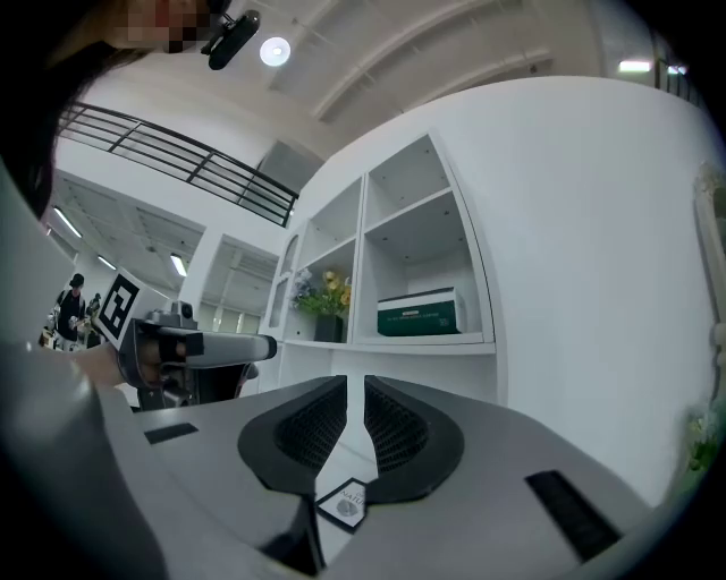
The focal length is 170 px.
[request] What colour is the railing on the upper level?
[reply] The railing is black.
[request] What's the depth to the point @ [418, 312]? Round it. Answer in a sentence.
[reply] The camera is separated from the point @ [418, 312] by 29 centimetres.
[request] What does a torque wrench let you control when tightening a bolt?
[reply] How much turning force is applied.
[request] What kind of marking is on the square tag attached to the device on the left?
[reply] It has a black-and-white blocky pattern, like a printed fiducial marker.
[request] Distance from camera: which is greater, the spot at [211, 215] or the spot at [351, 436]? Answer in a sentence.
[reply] Of the spot at [211, 215] and the spot at [351, 436], the more distant from the viewpoint is the spot at [211, 215].
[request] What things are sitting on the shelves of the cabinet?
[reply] A box and flowers in a dark vase.
